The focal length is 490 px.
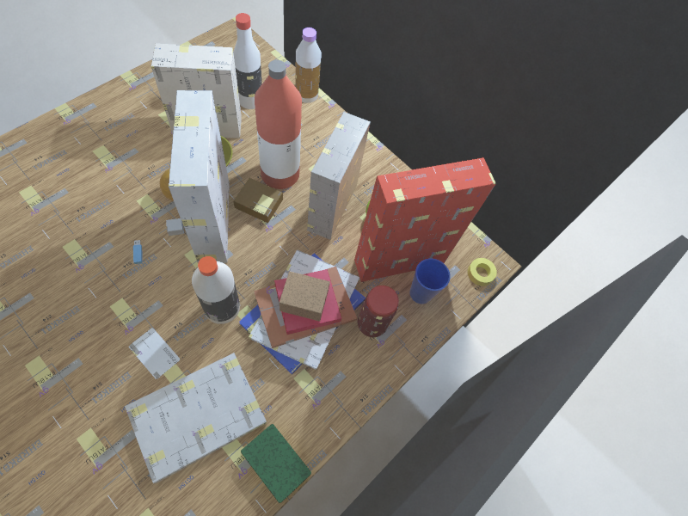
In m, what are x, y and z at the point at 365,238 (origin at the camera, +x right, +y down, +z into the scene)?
(0.040, -0.036, 0.926)

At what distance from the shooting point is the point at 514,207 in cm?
124.4

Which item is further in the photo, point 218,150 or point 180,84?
point 180,84

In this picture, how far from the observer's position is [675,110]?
820 millimetres

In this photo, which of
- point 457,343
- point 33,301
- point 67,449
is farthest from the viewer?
point 457,343

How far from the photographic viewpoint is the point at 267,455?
83.7 cm

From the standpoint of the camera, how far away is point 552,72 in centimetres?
94.4

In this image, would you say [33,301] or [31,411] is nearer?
[31,411]

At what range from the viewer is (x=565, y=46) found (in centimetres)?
89.3

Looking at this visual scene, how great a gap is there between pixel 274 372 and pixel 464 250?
1.594 feet

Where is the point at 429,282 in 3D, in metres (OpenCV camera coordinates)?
(0.177, 0.051, 1.022)

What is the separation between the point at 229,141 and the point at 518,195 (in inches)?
27.86

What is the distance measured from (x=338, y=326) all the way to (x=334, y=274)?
0.103m

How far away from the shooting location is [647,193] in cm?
218.7

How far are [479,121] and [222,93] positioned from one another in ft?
1.924

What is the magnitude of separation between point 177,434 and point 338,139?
23.43 inches

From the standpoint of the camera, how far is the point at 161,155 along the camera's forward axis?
1.118 metres

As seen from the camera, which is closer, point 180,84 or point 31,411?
point 31,411

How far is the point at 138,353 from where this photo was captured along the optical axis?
91.8cm

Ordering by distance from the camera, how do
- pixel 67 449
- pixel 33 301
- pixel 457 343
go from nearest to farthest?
pixel 67 449
pixel 33 301
pixel 457 343

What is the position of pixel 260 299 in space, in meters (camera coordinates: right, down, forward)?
(-0.162, 0.081, 0.953)

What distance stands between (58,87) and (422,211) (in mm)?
2001

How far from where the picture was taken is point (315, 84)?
3.886ft
